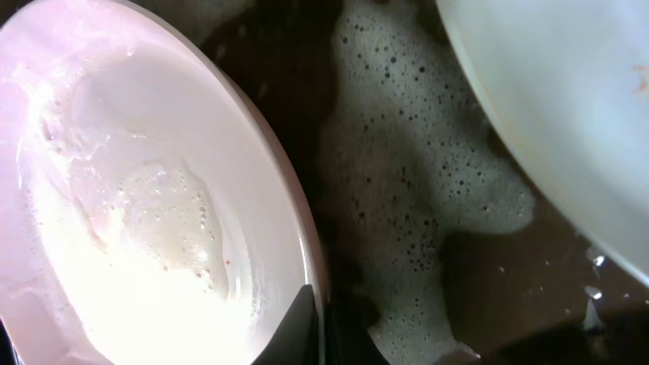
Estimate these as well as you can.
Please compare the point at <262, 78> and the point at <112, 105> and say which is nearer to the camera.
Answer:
The point at <262, 78>
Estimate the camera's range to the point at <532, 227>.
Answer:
7.6 cm
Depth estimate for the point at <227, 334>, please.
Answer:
12.2 cm
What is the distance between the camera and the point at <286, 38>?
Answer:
9.5 cm
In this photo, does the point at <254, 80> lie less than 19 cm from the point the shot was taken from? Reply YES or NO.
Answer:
YES
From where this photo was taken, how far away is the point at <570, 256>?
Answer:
7.4 cm
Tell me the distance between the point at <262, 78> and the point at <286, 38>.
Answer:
1.4 cm
